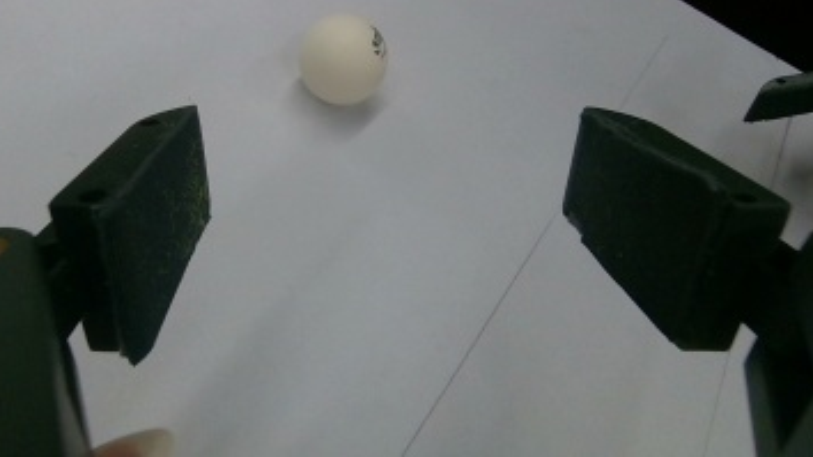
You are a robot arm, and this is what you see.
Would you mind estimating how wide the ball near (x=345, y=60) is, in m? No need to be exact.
around 0.04 m
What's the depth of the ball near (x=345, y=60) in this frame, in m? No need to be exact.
around 0.21 m
